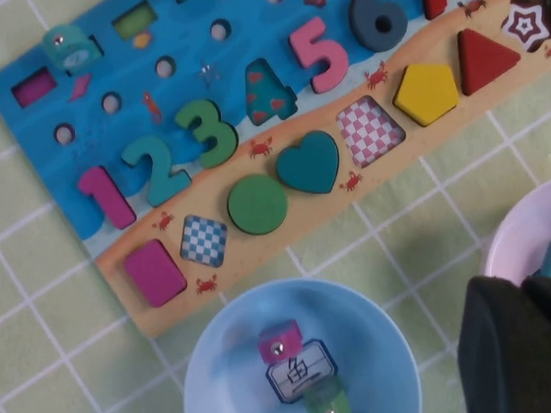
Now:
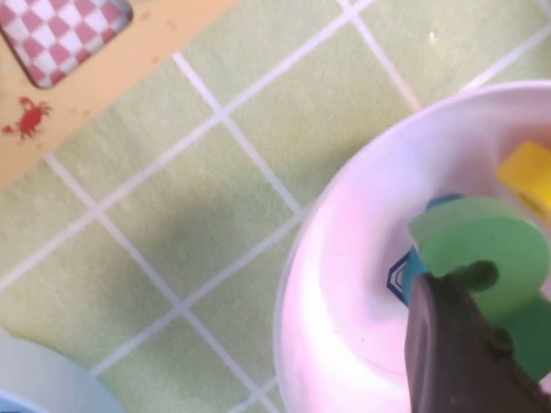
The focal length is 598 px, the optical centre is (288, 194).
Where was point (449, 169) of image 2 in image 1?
out of view
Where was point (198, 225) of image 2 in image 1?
[424, 244]
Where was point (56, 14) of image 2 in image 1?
[368, 135]
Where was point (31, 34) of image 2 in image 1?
[355, 143]
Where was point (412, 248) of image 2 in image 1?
[541, 265]
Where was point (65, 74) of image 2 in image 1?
[368, 163]
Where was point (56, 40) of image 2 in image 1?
[366, 147]
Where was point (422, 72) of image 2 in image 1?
[545, 173]
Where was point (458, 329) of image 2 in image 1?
on the gripper
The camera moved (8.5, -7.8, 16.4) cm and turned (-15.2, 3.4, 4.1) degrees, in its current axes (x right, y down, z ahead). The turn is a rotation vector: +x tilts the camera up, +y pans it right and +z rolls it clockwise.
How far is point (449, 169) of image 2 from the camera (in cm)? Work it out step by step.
Same point in image 1: out of view, so can't triangulate
Estimated depth ≈ 18.2 cm
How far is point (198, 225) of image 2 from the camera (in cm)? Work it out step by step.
Same point in image 1: (424, 244)
Lens distortion: small
Corrected for the turn = (424, 244) rotated by (15.2, -3.4, -4.1) degrees = (386, 76)
Parallax in x = 386 − 198 = 188 px
Pixels from centre = 386 − 288 = 98 px
Depth = (focal length × move right − pixels from centre × move ahead) / parallax = (598 × 8.5 − 98 × 16.4) / 188 = (5083 − 1607.2) / 188 = 3475.8 / 188 = 18.5 cm
